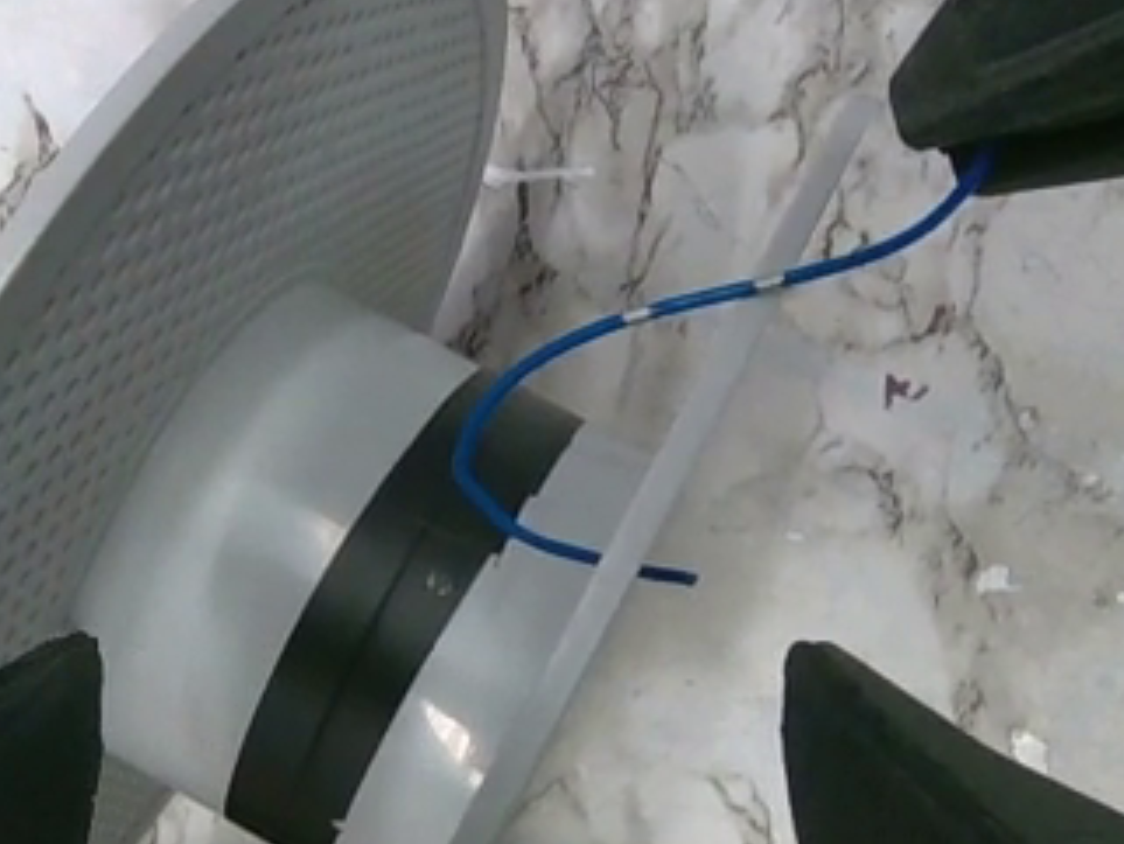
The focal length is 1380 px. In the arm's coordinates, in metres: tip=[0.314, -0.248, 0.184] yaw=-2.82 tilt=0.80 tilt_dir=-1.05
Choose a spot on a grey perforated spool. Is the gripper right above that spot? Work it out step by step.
Grey perforated spool: pixel (299, 134)
Where the gripper would land: (480, 638)
Gap right in the image ≈ -0.023 m
Gap up in the image ≈ 0.063 m
Image right, in the arm's axes = (cos(yaw), sin(yaw)) = (cos(-2.82), sin(-2.82)) = (-0.949, -0.316)
Image up, in the arm's axes = (-sin(yaw), cos(yaw)) = (0.316, -0.949)
Move = gap right * image right + gap up * image up = -0.023 * (-0.949, -0.316) + 0.063 * (0.316, -0.949) = (0.042, -0.053) m
Goal = tip + move = (0.314, -0.248) + (0.042, -0.053) = (0.356, -0.301) m
Distance to move = sqrt(0.042^2 + (-0.053)^2) = 0.068 m
Lined up (within 0.02 m)? 0.068 >= 0.02, so no
